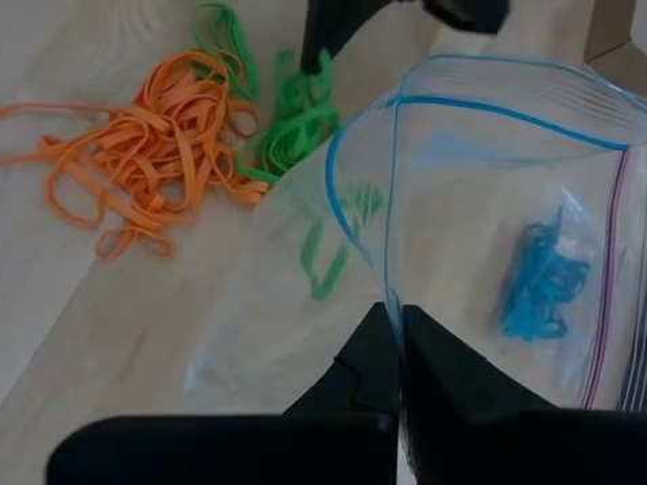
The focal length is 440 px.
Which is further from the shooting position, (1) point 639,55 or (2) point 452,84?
(1) point 639,55

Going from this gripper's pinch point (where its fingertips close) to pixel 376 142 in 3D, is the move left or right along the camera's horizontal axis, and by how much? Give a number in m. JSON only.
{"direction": "right", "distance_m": 0.025}

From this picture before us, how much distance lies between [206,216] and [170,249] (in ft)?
0.10

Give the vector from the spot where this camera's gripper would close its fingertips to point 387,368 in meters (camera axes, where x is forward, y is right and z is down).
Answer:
(-0.039, -0.007, 0.001)

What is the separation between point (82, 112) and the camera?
26.9 centimetres

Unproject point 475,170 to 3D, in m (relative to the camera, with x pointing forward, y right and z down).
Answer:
(0.379, 0.135, -0.064)

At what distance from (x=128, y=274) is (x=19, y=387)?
80 millimetres

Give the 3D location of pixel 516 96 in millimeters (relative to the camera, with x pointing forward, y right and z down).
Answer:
(405, 186, -140)

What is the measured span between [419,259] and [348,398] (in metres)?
0.30

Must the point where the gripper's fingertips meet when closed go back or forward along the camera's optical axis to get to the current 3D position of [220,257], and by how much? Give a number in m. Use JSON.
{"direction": "forward", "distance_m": 0.183}

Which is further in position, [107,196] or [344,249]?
[344,249]

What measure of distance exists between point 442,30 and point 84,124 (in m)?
0.29

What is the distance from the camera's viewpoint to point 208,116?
27.6 centimetres

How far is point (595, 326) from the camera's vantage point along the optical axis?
41.8 centimetres

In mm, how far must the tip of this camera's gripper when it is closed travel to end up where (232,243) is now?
203

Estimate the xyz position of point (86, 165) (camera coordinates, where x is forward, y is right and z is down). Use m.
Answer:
(0.263, -0.137, -0.045)

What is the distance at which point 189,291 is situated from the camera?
0.925ft

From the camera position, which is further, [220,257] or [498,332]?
[498,332]

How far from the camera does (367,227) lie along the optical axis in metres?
0.33

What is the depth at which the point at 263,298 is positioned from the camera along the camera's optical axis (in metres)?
0.30

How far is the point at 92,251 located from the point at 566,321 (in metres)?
0.40

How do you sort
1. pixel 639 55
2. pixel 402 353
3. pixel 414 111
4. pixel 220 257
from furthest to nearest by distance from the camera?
pixel 639 55, pixel 414 111, pixel 220 257, pixel 402 353

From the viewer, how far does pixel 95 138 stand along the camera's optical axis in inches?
10.16

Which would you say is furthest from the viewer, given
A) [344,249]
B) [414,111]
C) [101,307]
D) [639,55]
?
[639,55]

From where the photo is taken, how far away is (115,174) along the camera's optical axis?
0.26 m

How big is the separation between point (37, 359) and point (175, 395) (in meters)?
0.08

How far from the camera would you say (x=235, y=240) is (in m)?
0.29
